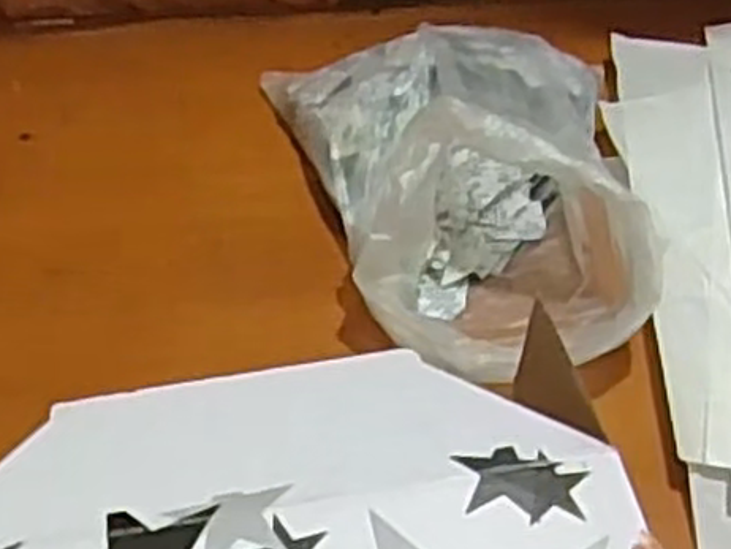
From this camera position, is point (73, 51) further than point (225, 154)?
Yes

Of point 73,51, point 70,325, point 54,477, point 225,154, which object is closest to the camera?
point 54,477

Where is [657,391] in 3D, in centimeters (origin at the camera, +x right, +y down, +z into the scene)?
(16.0, 6.4, 60.5)

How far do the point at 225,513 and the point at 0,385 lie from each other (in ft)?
0.853

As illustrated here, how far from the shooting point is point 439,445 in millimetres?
433

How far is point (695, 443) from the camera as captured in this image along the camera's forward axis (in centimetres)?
57.6

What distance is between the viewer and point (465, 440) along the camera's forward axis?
0.434m

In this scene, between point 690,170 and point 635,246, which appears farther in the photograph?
point 690,170

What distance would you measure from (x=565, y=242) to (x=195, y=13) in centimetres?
33.6

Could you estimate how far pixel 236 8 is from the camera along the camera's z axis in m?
0.824

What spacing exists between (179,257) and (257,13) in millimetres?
236

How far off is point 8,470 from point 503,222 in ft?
1.143

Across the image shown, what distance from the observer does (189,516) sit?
0.410 meters

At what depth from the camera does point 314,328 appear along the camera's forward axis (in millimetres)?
648

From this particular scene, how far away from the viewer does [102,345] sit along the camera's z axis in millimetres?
648

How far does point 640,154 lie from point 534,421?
1.057 ft

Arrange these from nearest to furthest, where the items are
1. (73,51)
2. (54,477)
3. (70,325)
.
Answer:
1. (54,477)
2. (70,325)
3. (73,51)

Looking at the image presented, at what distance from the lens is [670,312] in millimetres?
631

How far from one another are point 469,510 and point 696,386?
234 millimetres

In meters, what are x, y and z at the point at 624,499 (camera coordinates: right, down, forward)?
(0.097, 0.085, 0.415)

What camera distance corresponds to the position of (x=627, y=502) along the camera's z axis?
0.414 meters

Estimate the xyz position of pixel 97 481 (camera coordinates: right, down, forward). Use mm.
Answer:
(-102, 79, 422)

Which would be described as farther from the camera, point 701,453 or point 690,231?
point 690,231
